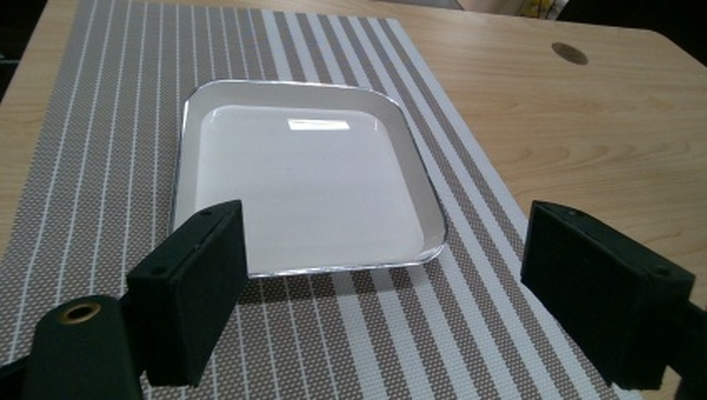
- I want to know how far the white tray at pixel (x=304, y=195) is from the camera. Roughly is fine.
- Approx. 23 cm
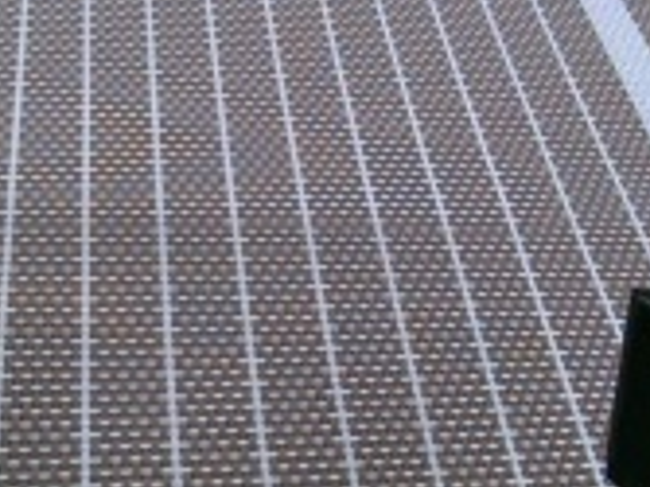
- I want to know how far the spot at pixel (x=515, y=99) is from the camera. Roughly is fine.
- Approx. 18 cm
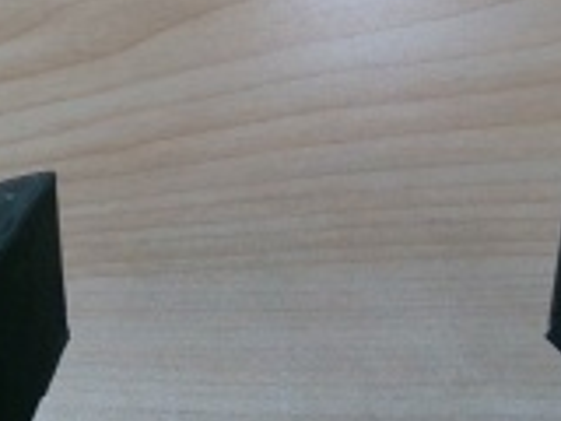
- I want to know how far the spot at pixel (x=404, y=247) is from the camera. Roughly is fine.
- Approx. 15 cm
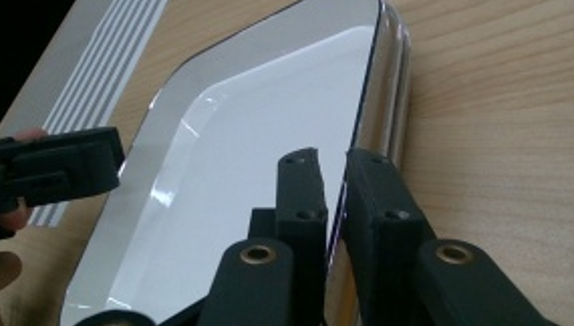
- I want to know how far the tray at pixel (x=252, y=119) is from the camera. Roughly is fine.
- Approx. 21 cm
